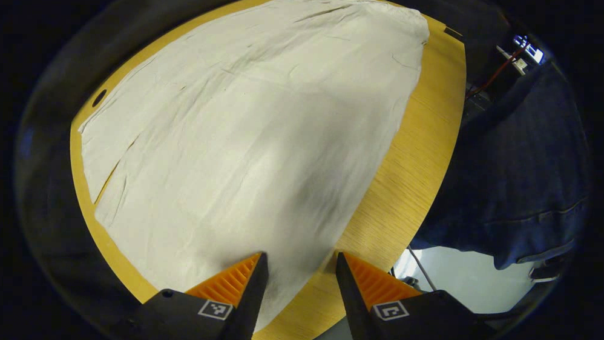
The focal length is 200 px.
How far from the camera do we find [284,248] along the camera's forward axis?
0.142 m

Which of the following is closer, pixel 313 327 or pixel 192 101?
pixel 313 327

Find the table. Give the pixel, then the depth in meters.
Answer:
[400,181], 0.156 meters

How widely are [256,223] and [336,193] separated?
0.229 feet

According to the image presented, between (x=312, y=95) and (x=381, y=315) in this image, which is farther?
(x=312, y=95)

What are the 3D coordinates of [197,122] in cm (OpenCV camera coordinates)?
(-10.7, -5.8, 17.9)

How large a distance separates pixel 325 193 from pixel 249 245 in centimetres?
7.9

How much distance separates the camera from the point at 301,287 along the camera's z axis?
0.442ft

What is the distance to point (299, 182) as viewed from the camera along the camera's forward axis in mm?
156

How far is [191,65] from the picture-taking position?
0.212m

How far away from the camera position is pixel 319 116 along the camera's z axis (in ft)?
0.563

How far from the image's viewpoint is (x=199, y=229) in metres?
0.150

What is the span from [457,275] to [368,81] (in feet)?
4.409

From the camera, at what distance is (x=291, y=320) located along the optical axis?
0.126m

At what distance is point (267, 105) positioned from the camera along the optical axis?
0.585 feet

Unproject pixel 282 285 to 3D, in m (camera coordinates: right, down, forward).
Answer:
(-0.016, 0.106, 0.135)

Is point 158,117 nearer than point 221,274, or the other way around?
point 221,274

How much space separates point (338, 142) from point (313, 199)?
0.059 meters
